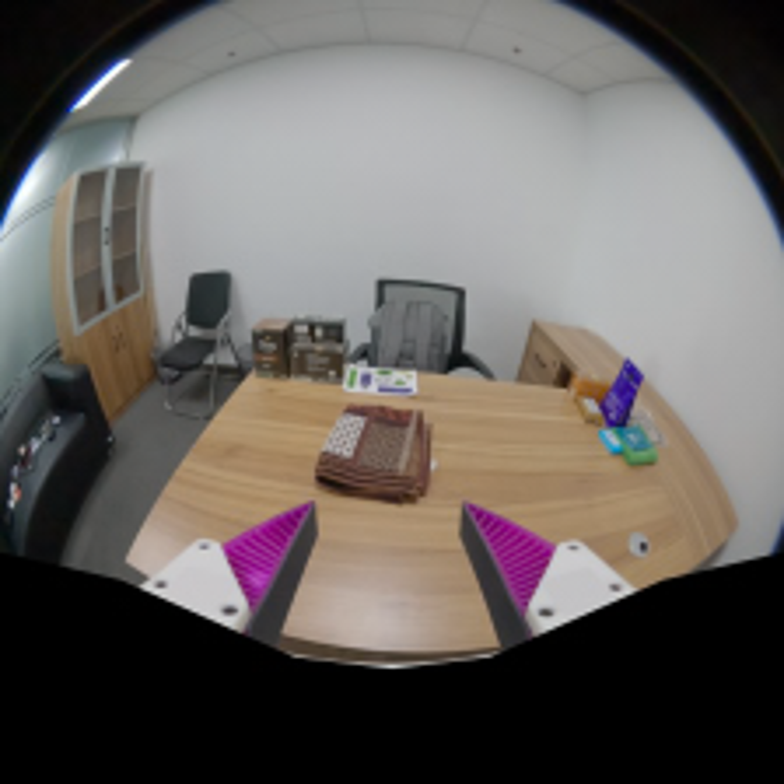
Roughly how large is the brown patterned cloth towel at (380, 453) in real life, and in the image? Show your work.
Real size ≈ 20.2 cm
Edge pixels: (320, 453), (428, 453)
Size in pixels = 428 - 320 = 108 px
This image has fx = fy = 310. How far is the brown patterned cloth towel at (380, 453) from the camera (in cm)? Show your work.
Depth = focal length · real size / size in pixels = 310 · 20.2 / 108 = 58.0 cm
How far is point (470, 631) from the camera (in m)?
0.303
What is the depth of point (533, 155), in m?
1.330
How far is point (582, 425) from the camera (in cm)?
73.5
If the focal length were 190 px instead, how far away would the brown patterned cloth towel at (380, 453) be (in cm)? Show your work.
Depth = focal length · real size / size in pixels = 190 · 20.2 / 108 = 35.5 cm
